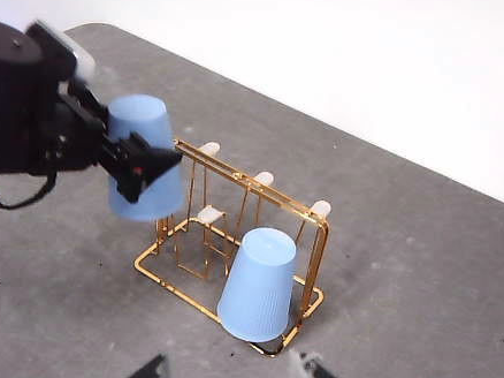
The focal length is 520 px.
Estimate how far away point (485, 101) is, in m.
0.781
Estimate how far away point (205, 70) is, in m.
1.031
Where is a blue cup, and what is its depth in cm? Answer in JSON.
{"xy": [252, 308], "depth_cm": 53.6}
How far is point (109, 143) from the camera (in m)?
0.451
